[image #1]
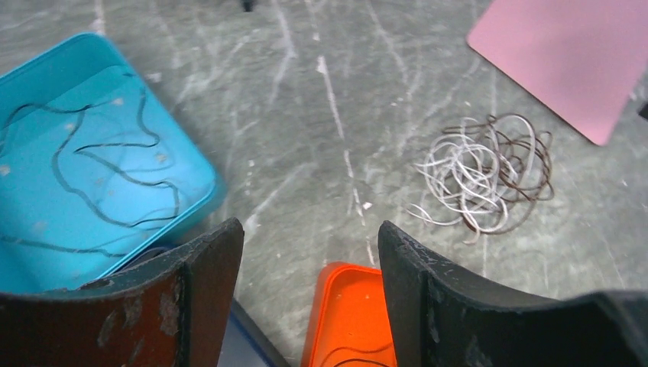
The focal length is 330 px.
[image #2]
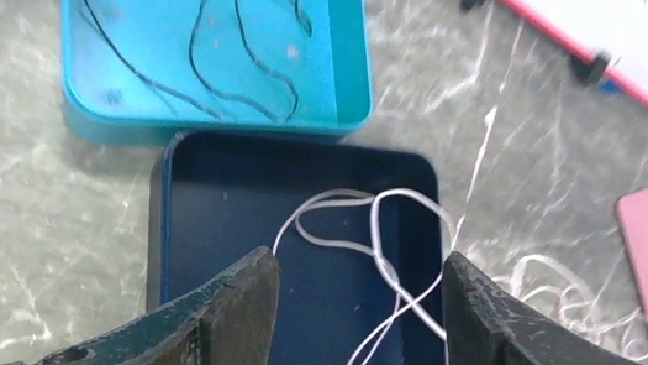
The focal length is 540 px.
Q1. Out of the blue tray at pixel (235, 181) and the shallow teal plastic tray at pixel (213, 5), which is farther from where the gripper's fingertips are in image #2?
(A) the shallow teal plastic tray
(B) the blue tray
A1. A

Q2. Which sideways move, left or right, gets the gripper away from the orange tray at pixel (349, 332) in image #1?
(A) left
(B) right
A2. A

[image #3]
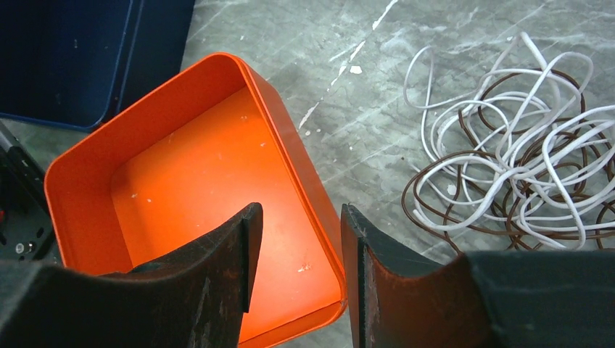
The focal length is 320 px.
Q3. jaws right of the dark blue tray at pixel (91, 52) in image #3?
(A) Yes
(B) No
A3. A

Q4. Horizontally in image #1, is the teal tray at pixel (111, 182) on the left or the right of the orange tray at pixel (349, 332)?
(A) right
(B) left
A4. B

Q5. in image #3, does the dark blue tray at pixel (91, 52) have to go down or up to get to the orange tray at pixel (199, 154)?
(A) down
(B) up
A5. A

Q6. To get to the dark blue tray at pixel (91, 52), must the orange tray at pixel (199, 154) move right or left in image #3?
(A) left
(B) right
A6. A

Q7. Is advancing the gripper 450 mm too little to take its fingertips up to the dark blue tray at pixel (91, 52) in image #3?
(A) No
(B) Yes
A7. A

